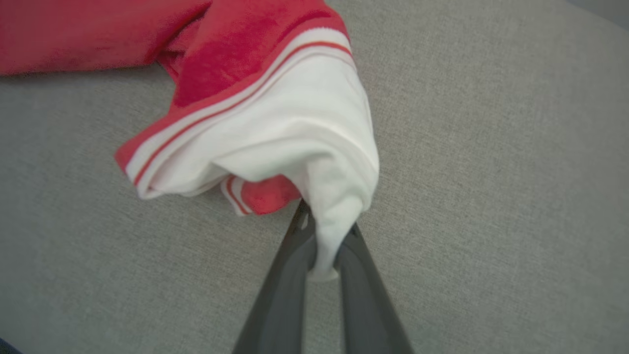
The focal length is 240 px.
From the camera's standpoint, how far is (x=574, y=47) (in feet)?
0.673

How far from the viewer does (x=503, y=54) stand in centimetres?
19.5

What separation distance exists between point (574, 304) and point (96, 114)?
362 mm

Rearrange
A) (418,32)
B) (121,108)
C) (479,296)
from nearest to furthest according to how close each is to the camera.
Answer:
1. (479,296)
2. (121,108)
3. (418,32)

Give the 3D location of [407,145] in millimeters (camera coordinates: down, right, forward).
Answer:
(-21, 67, 171)

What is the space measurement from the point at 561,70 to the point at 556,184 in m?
0.106

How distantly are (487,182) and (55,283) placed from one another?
1.007 feet

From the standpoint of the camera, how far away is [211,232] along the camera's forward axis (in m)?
0.158

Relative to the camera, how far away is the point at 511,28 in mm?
205

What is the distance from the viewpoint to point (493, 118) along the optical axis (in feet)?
0.587

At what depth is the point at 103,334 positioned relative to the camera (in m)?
0.152

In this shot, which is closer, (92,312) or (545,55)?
(92,312)

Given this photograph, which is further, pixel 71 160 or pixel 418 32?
pixel 418 32

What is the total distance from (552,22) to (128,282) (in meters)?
0.409

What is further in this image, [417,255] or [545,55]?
[545,55]

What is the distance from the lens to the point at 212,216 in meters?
0.160

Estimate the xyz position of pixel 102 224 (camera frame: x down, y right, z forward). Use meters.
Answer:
(0.034, -0.143, 0.161)

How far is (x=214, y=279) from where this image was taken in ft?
0.506

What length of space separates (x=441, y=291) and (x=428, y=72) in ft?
0.519

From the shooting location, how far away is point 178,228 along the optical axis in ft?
0.522

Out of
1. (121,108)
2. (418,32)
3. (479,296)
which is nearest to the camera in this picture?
(479,296)

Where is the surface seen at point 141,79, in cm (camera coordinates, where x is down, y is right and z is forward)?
(-7.2, -12.9, 17.9)
